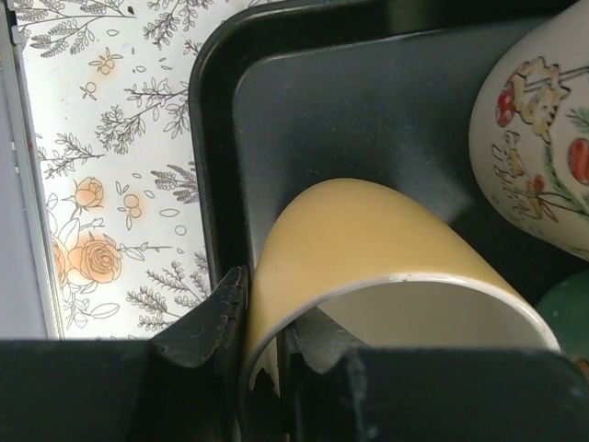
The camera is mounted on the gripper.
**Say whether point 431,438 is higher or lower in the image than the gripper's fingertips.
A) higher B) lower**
B)

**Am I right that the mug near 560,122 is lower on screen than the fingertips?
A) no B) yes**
A)

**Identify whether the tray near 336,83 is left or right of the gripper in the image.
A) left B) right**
B)

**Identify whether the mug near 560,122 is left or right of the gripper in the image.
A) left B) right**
B)

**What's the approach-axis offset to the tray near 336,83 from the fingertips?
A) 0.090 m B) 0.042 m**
A)

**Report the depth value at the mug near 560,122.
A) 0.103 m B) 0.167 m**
A)

